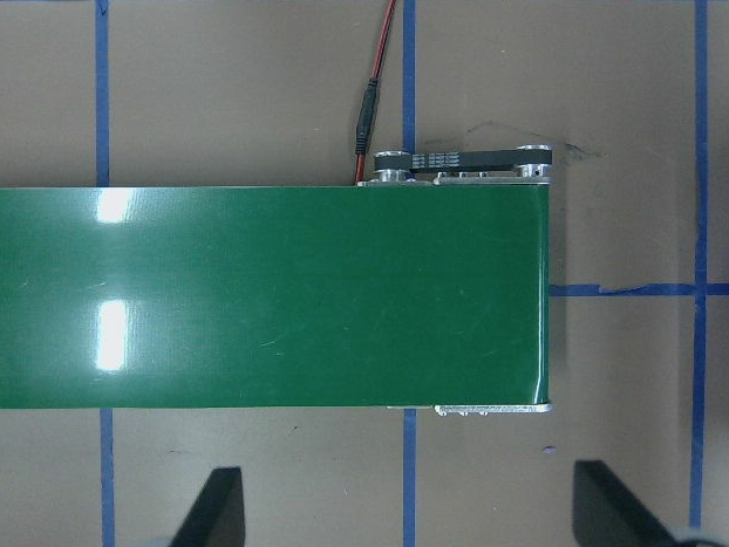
[request] Tell me the distance from the viewpoint to the point at (x=470, y=382). (Unit: centimeters) No need to be exact.
[reply] Roughly 37 centimeters
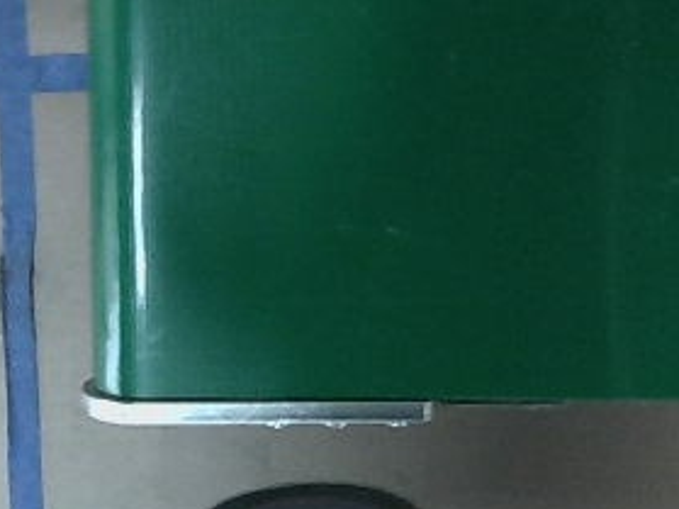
[request] Tell me the distance from the viewpoint to the point at (x=417, y=49). (Unit: centimeters) No need to be exact.
[reply] Roughly 25 centimeters
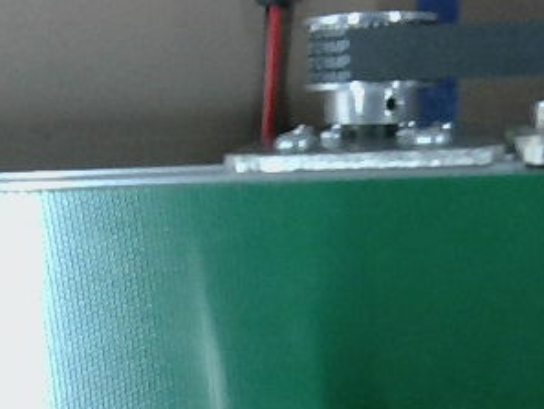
[request] Tell me the distance from the viewpoint to the point at (x=163, y=202). (Unit: centimeters) No need to be exact.
[reply] Roughly 15 centimeters
